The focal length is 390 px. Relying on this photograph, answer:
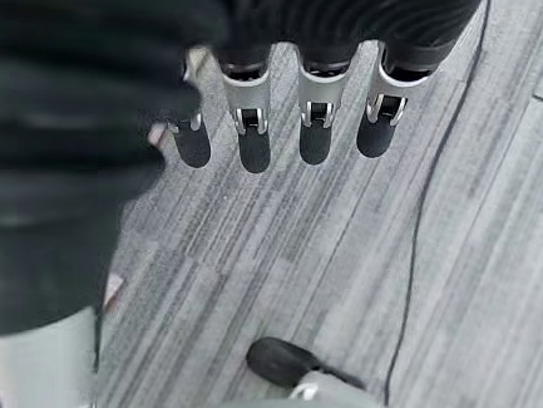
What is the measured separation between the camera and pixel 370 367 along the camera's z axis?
0.586 metres

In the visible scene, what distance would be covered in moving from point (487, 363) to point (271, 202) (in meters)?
0.401

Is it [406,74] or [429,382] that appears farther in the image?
[429,382]

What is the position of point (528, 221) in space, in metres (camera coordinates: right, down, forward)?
(0.394, 0.030, 0.651)

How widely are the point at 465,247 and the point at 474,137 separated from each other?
178 millimetres

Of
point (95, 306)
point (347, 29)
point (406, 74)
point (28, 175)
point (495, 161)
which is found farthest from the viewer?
point (495, 161)

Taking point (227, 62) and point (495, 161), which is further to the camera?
point (495, 161)

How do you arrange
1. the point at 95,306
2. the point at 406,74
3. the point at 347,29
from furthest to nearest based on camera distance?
the point at 406,74 > the point at 347,29 > the point at 95,306

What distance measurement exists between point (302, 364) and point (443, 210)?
324 mm

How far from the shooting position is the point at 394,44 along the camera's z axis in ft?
0.349

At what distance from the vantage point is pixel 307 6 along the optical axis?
0.081 meters

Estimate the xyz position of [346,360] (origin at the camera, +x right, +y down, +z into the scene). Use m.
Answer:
(0.112, 0.235, 0.586)

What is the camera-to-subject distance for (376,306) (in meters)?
0.607

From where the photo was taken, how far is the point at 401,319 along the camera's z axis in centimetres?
60.5

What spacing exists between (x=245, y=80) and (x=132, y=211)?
0.526 meters

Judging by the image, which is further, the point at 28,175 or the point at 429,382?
the point at 429,382

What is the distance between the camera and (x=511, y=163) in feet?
2.202

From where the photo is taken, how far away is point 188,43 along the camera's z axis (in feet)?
0.206

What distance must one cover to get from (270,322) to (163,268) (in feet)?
0.612

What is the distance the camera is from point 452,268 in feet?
2.061

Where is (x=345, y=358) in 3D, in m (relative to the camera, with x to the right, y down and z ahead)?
(0.111, 0.232, 0.587)

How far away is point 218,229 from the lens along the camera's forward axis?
62.3 centimetres

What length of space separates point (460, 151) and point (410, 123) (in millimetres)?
90
